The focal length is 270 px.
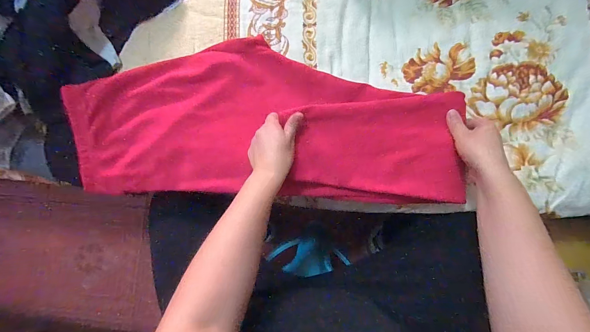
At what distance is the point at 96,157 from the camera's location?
1.579ft

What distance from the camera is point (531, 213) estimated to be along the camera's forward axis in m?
0.303

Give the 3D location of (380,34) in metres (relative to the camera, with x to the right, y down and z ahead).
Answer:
(0.149, -0.229, 0.471)

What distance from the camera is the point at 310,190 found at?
0.441m

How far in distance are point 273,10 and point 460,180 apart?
423mm

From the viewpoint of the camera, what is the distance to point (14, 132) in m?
0.486

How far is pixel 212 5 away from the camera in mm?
498

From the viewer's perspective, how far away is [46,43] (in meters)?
0.463

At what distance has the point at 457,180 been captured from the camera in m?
0.399

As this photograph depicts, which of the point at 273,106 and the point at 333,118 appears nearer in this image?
the point at 333,118

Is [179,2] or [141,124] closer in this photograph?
[141,124]

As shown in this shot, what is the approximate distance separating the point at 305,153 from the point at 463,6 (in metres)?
0.373

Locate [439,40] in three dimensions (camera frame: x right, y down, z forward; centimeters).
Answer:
(24.4, -21.2, 45.9)

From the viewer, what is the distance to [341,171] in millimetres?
446

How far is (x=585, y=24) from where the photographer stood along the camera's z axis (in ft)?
1.409

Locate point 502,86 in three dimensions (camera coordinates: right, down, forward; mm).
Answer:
(334, -128, 435)

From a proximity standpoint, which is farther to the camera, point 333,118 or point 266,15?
point 266,15

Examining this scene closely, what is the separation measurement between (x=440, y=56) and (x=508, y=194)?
0.840 feet

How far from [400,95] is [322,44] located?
161mm

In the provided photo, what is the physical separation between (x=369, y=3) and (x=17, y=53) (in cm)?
60.2

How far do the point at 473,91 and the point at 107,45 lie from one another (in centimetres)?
65.4
